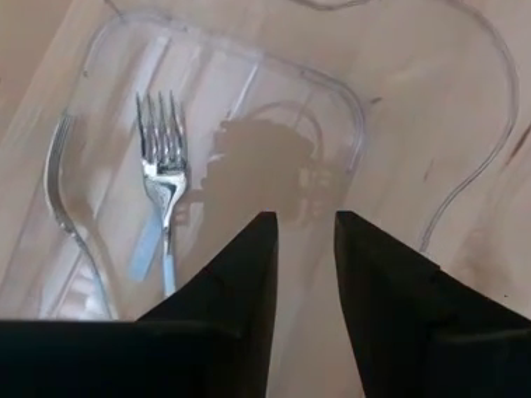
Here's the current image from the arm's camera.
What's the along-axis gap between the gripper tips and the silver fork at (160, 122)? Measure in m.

0.121 metres.

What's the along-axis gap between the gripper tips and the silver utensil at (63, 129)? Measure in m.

0.118 metres.

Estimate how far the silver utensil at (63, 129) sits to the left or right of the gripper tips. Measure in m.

Left by 0.109 metres.

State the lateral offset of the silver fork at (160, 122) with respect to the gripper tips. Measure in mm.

Left by 61 millimetres.

